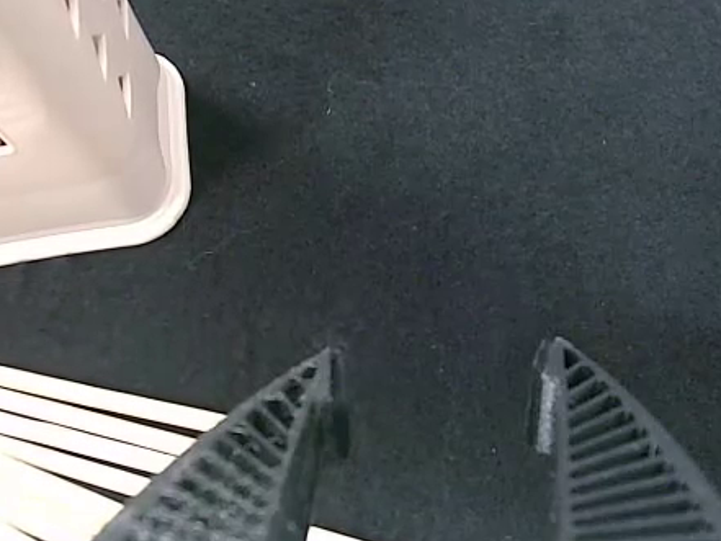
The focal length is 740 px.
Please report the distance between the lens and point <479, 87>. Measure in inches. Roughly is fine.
Roughly 10 inches from the viewpoint.
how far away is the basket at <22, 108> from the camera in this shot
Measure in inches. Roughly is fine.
Maybe 7 inches.
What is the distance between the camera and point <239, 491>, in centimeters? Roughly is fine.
10 centimeters, roughly.
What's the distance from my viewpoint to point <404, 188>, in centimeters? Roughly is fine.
Approximately 23 centimeters.
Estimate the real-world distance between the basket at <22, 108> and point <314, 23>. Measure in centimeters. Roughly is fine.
About 12 centimeters.
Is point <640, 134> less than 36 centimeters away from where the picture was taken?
yes
